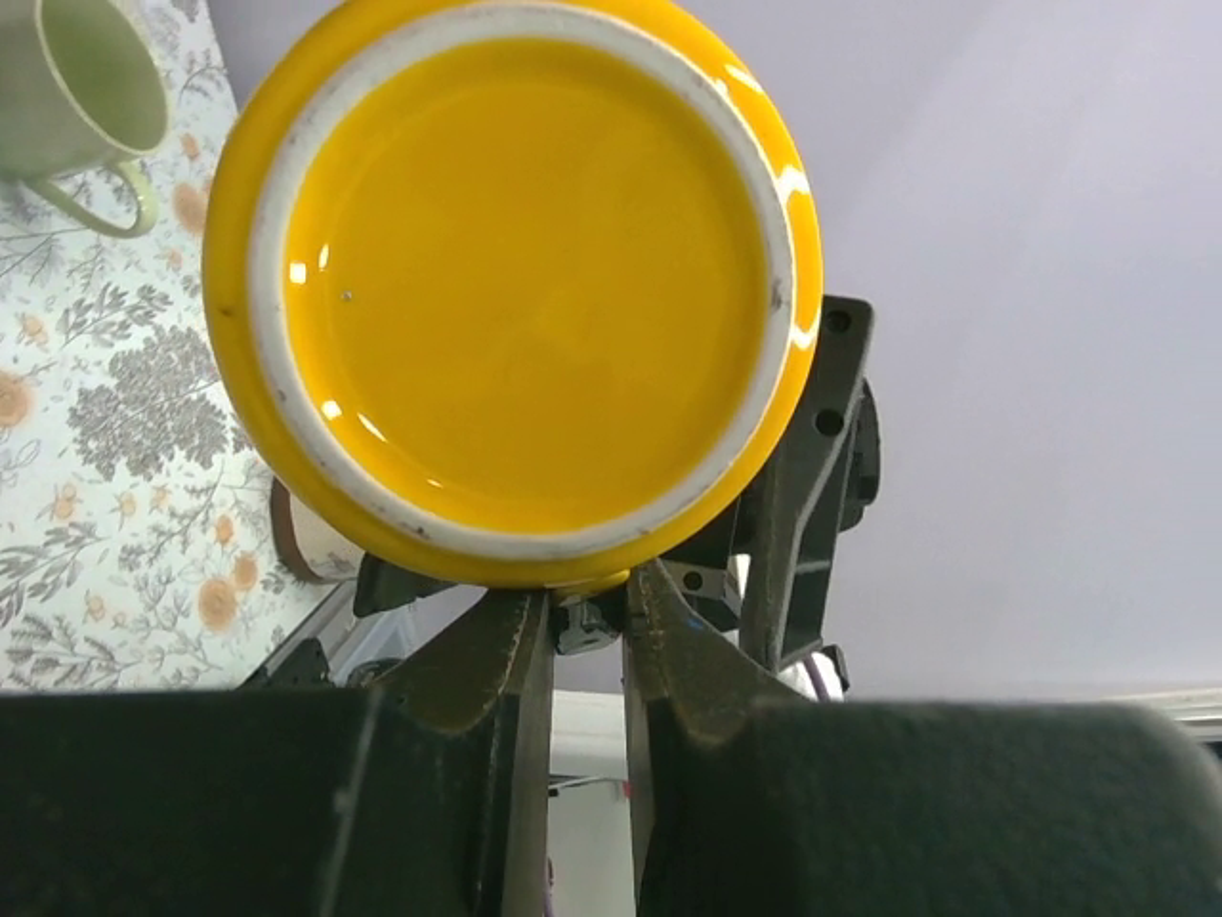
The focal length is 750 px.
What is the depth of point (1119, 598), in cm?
75.5
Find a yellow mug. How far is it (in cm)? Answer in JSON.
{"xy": [516, 268], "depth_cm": 9.6}
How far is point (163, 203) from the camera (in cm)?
54.6
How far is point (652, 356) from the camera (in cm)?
9.9
